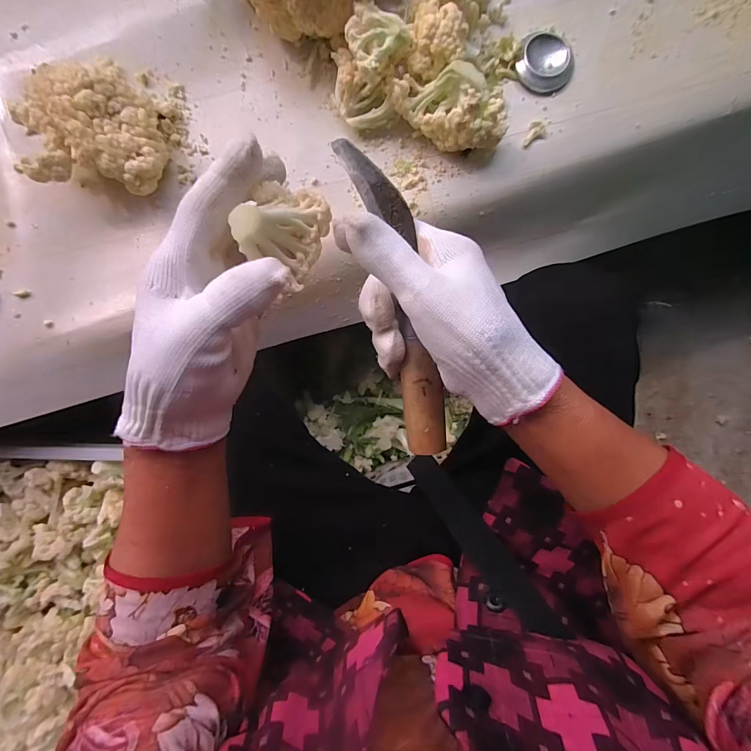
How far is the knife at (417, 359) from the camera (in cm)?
23.7
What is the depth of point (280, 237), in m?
0.199
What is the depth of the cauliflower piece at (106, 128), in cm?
37.9
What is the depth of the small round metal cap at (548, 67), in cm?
39.0
